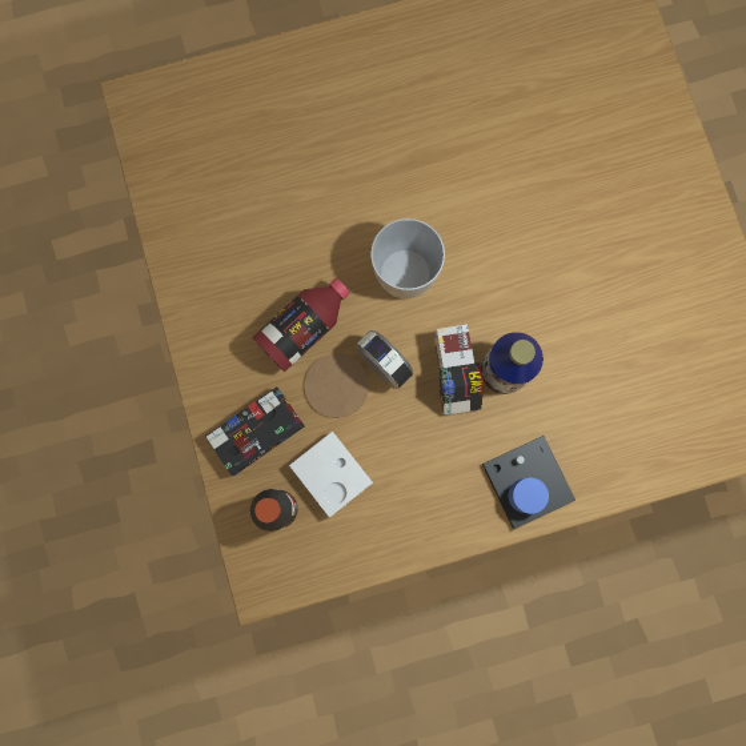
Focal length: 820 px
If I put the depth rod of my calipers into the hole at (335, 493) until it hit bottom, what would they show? 0.8 centimeters.
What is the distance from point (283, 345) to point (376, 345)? 12.7 centimeters.
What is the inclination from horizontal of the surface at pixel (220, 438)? 0°.
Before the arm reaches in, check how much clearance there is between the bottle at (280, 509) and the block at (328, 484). 2.3 centimeters.
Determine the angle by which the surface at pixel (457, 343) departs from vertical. 90°.
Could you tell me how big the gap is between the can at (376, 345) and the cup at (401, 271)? 5.8 centimeters.
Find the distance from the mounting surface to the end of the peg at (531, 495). 4.2 centimeters.
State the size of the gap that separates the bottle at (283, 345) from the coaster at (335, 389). 2.3 centimeters.
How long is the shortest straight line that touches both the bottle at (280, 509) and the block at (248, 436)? 4.7 centimeters.
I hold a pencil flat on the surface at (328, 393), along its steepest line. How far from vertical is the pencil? 90°.
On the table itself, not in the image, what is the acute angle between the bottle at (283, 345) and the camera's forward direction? 48°.
